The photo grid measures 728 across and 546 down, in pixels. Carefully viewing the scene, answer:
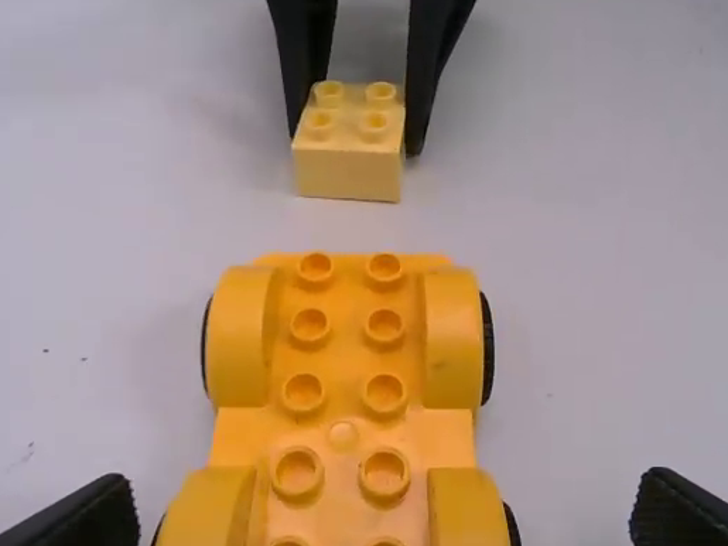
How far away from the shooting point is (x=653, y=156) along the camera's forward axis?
19.1 cm

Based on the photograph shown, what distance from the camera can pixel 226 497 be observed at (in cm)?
9.2

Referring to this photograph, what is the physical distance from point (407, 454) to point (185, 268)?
91 millimetres

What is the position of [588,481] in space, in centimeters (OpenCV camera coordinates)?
(5.1, 4.7, 12.0)

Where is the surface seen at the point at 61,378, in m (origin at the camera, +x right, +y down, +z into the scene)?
(-0.076, 0.026, 0.139)

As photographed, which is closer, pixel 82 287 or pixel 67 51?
pixel 82 287

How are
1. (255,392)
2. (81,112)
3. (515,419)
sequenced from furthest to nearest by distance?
(81,112) > (515,419) > (255,392)

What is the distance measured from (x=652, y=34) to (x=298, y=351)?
0.226 meters

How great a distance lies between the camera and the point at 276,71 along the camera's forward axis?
226 millimetres

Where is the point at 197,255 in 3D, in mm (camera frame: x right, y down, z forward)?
(-49, -5, 165)

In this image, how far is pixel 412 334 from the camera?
0.119m

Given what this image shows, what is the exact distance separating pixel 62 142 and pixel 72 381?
10.0 cm

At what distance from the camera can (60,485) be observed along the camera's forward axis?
122 mm

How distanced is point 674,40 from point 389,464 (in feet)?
0.776

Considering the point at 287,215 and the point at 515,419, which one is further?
the point at 287,215

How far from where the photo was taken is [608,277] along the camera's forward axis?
157mm

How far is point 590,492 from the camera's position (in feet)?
0.388

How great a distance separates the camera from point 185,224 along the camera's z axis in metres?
0.172

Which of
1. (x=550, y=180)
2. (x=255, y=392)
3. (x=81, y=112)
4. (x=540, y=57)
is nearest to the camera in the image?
(x=255, y=392)

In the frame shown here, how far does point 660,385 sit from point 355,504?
0.086 m

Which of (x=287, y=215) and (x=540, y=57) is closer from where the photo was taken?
(x=287, y=215)

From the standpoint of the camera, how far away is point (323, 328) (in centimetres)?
12.0

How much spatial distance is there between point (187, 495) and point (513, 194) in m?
0.133
